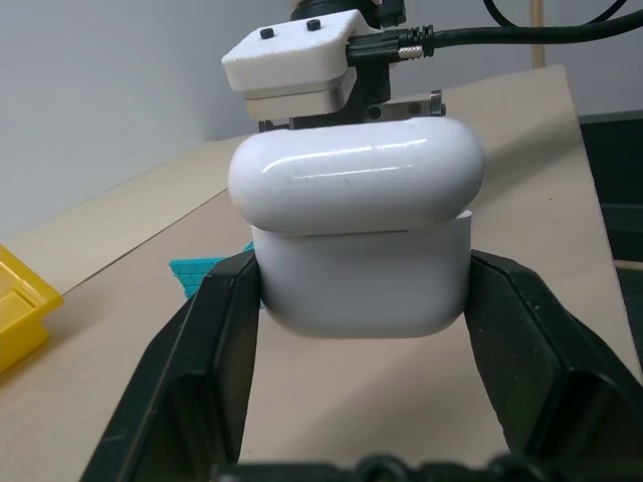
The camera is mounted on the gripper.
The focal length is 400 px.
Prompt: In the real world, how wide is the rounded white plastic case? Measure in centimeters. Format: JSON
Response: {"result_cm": 4.4}

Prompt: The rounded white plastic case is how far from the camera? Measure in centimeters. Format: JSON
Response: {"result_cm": 7.2}

